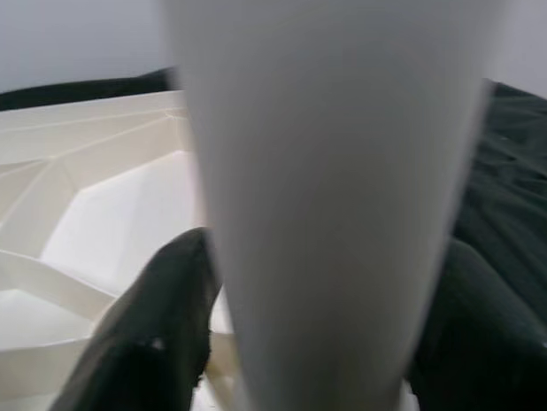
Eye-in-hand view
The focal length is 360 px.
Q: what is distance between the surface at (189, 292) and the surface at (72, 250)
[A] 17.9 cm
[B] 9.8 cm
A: [A] 17.9 cm
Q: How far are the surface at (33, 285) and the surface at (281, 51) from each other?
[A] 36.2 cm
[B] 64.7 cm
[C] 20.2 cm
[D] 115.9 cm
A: [C] 20.2 cm
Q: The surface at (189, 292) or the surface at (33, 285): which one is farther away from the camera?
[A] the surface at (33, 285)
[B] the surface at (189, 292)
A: [A] the surface at (33, 285)
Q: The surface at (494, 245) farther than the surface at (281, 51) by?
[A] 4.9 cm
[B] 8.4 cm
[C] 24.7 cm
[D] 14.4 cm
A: [D] 14.4 cm
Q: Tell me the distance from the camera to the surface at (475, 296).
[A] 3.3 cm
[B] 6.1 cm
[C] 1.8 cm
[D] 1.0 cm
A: [B] 6.1 cm
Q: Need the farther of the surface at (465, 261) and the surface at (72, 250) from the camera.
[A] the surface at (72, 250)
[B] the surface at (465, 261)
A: [A] the surface at (72, 250)
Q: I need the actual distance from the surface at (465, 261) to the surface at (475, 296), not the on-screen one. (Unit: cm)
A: 0.7 cm
